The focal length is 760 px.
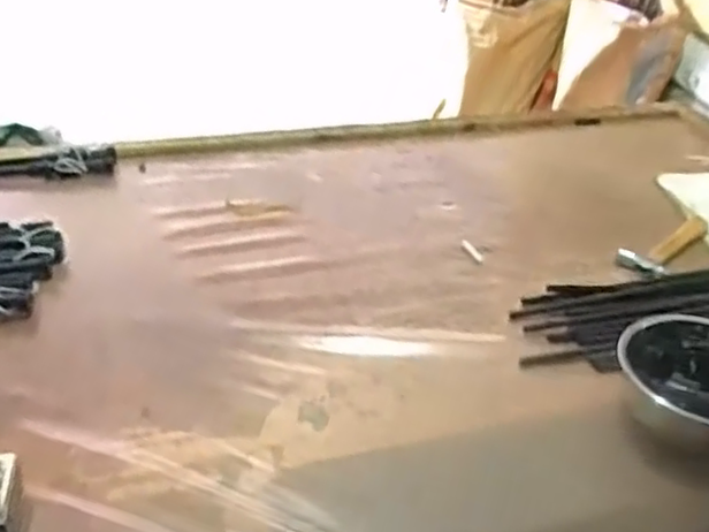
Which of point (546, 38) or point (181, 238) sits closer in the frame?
point (181, 238)

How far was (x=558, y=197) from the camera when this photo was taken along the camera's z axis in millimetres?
1058

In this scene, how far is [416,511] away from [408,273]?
33.8 centimetres

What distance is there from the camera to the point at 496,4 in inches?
90.26

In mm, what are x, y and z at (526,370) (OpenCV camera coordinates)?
(168, 102, 735)

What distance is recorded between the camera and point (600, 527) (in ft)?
1.858

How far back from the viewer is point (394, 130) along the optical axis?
3.852 ft

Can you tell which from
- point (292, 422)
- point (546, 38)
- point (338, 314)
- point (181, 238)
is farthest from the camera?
point (546, 38)

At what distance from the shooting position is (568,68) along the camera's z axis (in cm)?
218.8

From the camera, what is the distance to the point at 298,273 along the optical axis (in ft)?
2.895

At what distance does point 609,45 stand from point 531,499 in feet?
5.779

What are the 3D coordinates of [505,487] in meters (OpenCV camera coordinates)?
(0.123, 0.179, 0.611)

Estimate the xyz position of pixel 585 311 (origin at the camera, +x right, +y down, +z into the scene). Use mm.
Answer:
(245, 48, 800)

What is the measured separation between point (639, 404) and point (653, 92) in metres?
1.591

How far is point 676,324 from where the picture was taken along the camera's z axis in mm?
689

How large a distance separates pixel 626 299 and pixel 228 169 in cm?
53.3

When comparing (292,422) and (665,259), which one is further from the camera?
(665,259)

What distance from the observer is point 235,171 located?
3.349ft

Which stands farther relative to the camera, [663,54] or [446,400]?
[663,54]

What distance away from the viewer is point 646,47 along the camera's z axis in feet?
6.545

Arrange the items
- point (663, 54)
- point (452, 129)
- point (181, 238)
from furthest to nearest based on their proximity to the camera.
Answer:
point (663, 54)
point (452, 129)
point (181, 238)

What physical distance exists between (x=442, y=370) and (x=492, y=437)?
0.095 metres

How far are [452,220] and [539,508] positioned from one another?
45.3 centimetres
